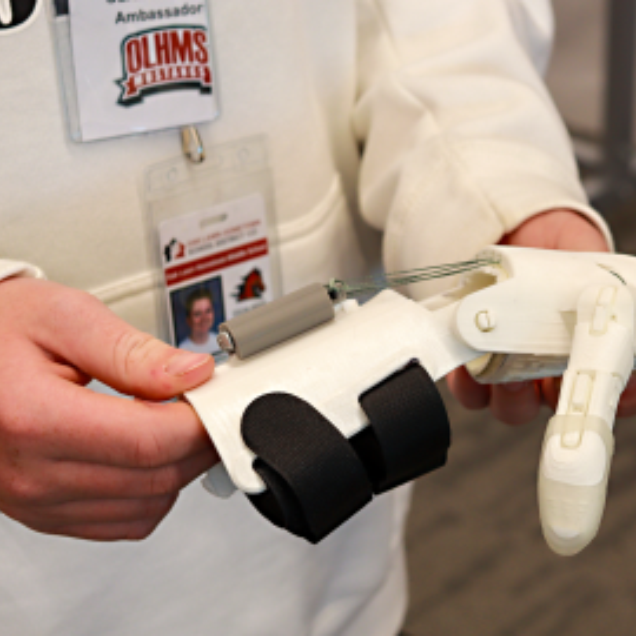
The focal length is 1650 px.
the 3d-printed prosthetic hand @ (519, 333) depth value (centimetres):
70
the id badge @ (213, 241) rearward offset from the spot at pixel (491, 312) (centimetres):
11
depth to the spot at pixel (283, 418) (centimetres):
65
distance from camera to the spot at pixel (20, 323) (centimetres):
65
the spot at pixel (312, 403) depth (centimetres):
66
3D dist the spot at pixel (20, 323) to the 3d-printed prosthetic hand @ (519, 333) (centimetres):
20
